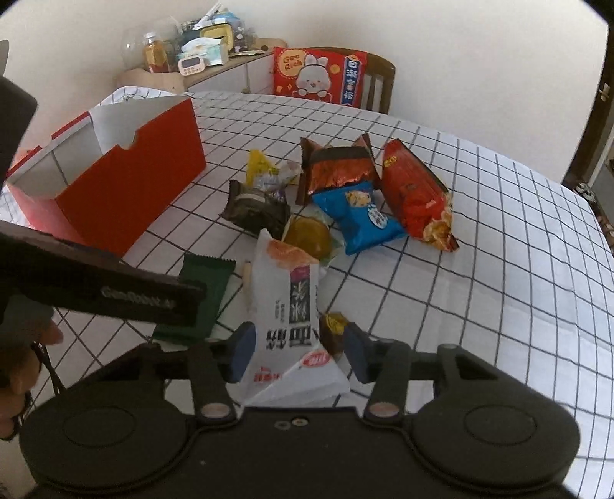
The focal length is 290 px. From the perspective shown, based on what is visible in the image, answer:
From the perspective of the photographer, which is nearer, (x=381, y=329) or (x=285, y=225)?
(x=381, y=329)

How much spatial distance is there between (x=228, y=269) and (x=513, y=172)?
46.1 cm

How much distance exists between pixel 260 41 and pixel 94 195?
1110 millimetres

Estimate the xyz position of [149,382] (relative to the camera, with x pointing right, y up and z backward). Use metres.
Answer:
(-0.040, -0.032, -0.063)

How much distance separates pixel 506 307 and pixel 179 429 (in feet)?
0.901

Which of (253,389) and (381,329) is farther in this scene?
(381,329)

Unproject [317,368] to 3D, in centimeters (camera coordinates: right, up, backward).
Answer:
(1.0, -6.5, -16.5)

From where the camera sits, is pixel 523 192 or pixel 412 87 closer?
pixel 523 192

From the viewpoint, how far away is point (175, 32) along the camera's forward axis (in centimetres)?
67.0

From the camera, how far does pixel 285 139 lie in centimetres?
40.7

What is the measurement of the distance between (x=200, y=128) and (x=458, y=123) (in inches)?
37.08

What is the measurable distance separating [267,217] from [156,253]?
12.4cm

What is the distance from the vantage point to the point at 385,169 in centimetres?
26.4

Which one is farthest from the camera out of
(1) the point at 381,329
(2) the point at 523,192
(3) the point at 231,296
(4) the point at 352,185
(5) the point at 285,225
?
(2) the point at 523,192

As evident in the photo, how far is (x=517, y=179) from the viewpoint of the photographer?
13.79 inches

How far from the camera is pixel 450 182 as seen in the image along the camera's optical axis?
33.5 cm

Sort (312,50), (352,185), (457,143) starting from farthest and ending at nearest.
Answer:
(312,50)
(457,143)
(352,185)

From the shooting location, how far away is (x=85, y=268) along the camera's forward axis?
0.083 metres

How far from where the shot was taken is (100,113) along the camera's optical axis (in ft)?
1.159

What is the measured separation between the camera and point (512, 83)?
0.651 m

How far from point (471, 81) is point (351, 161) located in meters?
0.902

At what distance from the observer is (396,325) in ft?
0.699

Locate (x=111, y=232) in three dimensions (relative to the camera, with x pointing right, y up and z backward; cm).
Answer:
(-19.2, 3.0, -24.3)
